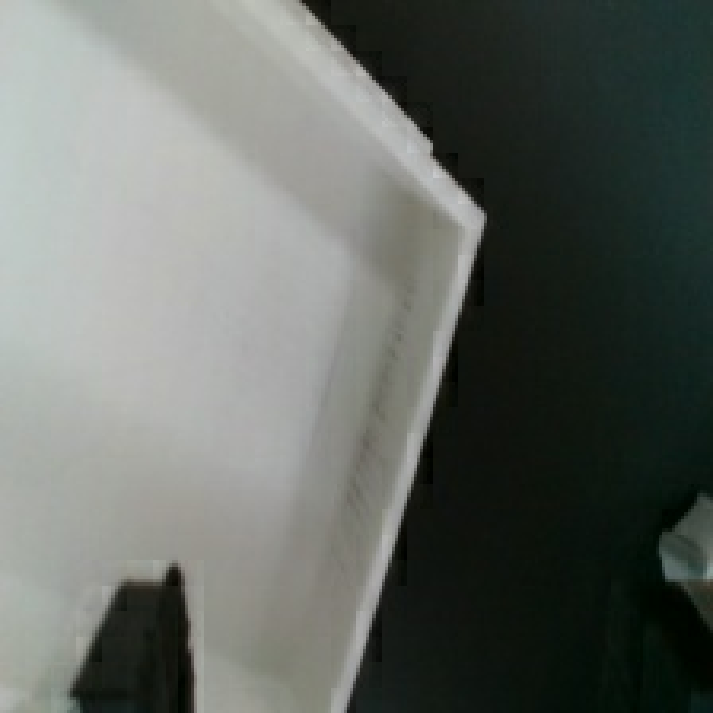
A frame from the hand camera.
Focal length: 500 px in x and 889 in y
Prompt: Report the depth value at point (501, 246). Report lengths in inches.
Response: approx. 11.0in

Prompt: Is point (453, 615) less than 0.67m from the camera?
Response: yes

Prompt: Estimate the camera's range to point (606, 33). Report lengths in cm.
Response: approx. 28.6cm

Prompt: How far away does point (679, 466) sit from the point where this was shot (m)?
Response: approx. 0.371m

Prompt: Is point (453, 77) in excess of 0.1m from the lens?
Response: yes

